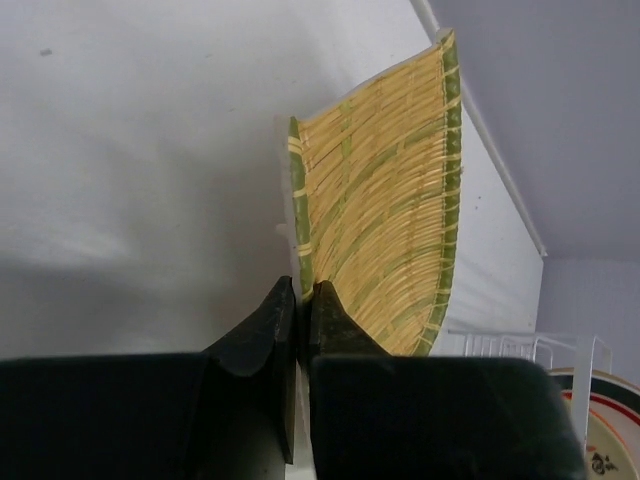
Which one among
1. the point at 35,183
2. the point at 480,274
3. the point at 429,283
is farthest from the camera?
the point at 480,274

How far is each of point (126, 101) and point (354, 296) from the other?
144 mm

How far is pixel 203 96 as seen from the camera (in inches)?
5.91

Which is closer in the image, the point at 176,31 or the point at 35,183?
the point at 35,183

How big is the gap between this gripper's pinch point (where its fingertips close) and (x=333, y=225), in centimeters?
4.5

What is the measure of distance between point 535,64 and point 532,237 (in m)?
0.34

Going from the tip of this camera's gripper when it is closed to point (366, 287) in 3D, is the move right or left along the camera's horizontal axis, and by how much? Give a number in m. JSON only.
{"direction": "right", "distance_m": 0.031}

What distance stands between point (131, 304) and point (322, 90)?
5.53 inches

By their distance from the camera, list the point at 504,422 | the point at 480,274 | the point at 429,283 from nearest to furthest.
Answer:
the point at 504,422 < the point at 429,283 < the point at 480,274

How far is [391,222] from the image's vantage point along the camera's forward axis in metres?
0.23

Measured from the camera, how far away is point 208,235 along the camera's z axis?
0.507ft

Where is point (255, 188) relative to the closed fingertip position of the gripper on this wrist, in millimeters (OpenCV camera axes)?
(-24, -41, 23)

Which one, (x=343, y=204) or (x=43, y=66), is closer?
(x=43, y=66)

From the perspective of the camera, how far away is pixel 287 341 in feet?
0.31

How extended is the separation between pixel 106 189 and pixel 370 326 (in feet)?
0.52

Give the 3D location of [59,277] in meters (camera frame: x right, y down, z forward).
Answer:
(-0.078, 0.009, 0.115)

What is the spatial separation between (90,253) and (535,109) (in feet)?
1.42

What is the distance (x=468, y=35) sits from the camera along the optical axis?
0.34 m

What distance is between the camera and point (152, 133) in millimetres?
135

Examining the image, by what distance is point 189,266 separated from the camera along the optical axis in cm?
14.9

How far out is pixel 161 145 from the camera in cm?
13.8

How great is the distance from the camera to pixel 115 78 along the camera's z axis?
12.5 centimetres

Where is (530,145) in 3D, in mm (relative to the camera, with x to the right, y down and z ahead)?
(247, -119, 462)

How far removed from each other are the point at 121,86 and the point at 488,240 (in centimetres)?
39.5

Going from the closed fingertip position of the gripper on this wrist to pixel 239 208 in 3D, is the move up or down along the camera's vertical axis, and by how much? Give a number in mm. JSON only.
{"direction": "up", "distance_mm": 32}

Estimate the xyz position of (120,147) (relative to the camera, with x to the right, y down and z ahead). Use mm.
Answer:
(-66, -32, 127)

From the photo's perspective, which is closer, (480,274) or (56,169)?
(56,169)
